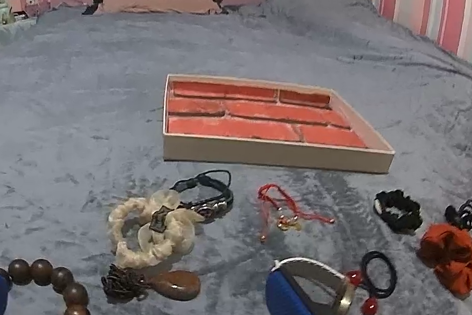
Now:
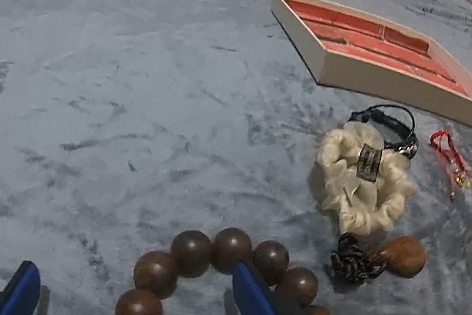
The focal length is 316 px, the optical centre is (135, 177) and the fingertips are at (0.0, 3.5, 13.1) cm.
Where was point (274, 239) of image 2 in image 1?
[66, 267]
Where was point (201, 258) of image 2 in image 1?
[20, 274]
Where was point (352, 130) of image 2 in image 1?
[151, 197]
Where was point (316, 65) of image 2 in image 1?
[163, 146]
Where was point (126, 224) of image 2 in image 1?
out of view
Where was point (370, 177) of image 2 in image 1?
[160, 229]
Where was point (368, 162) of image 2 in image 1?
[158, 219]
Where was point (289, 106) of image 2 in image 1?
[127, 181]
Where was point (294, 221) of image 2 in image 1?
[91, 258]
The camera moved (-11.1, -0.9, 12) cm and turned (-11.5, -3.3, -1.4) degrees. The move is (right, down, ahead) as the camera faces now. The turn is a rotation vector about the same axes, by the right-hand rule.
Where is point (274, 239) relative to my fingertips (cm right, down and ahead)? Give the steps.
Match in image 1: (66, 267)
Lens distortion: too large to triangulate
Depth by eye ≈ 15.1 cm
Right of the camera ≈ 7.2 cm
Down from the camera ≈ 3.2 cm
Offset = (right, down, depth) - fingertips = (7.2, 3.2, 15.1) - (0.0, 3.5, 13.1) = (7.2, -0.3, 2.0) cm
Between the fingers? no
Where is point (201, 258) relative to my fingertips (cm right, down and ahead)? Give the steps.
Match in image 1: (20, 274)
Lens distortion: too large to triangulate
Depth by eye ≈ 13.6 cm
Right of the camera ≈ 3.0 cm
Down from the camera ≈ 3.6 cm
Offset = (right, down, depth) - fingertips = (3.0, 3.6, 13.6) - (0.0, 3.5, 13.1) = (3.0, 0.1, 0.5) cm
Between the fingers? maybe
